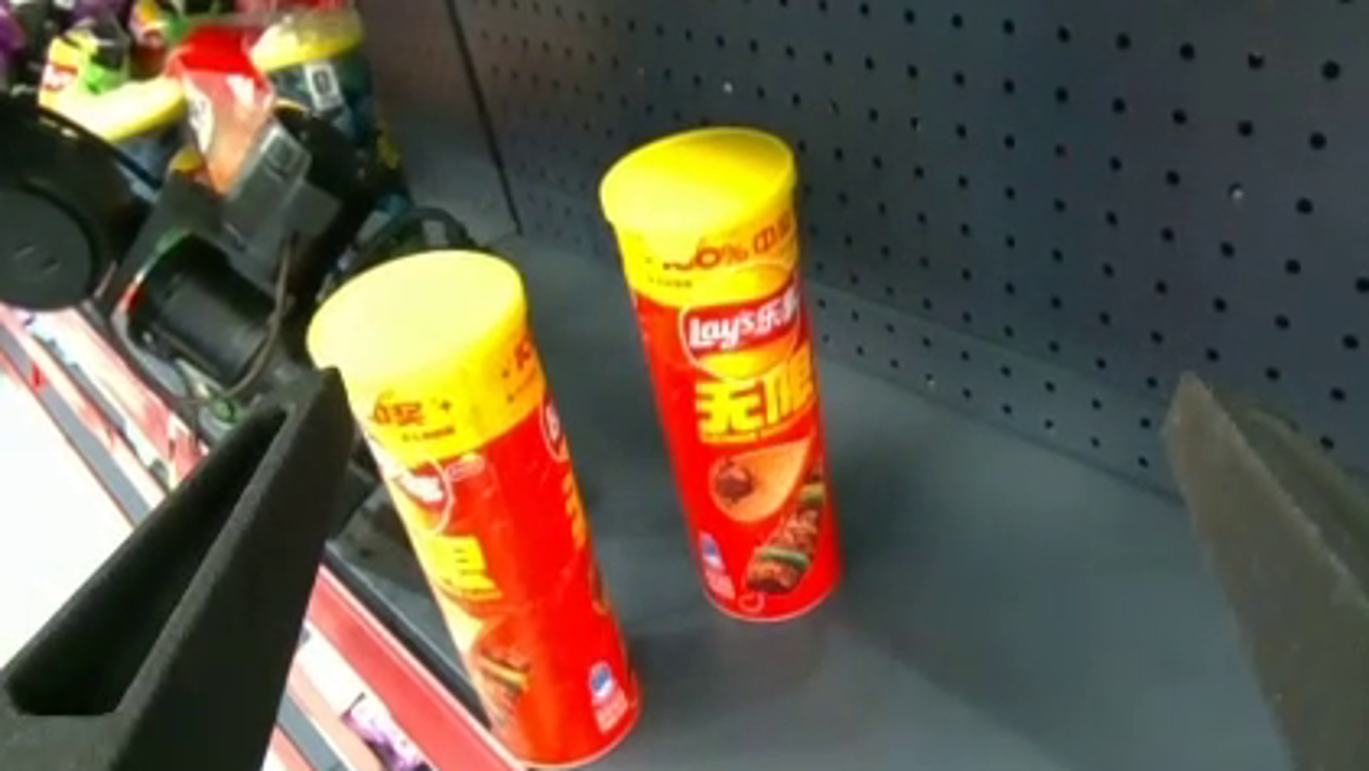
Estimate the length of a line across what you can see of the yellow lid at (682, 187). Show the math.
Real size ≈ 6.4 cm
Opposite edges: (607, 209), (791, 156)
Apparent size = sqrt((791 - 607)^2 + (209 - 156)^2) = 191 px
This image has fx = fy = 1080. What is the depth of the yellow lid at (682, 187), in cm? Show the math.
Depth = focal length * real size / apparent size = 1080 * 6.4 / 191 = 36.2 cm
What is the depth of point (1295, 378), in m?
0.426
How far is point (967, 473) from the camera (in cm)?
52.8
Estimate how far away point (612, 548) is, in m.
0.535
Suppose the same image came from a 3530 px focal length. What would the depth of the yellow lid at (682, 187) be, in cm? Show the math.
Depth = focal length * real size / apparent size = 3530 * 6.4 / 191 = 118.3 cm
